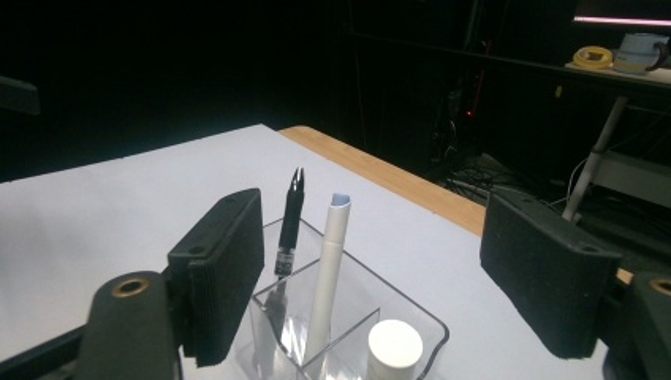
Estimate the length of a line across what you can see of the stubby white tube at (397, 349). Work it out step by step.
True size ≈ 2.6 cm
Opposite edges: (369, 349), (421, 349)
Size in the image = 421 − 369 = 52 px
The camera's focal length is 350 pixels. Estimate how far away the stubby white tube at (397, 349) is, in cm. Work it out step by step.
Depth = focal length × true size ÷ size in the image = 350 × 2.6 ÷ 52 = 17.5 cm
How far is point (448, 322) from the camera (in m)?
0.290
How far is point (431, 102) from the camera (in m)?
1.612
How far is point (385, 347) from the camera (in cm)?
16.6
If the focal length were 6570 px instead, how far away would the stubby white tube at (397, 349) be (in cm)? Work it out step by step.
Depth = focal length × true size ÷ size in the image = 6570 × 2.6 ÷ 52 = 328.5 cm
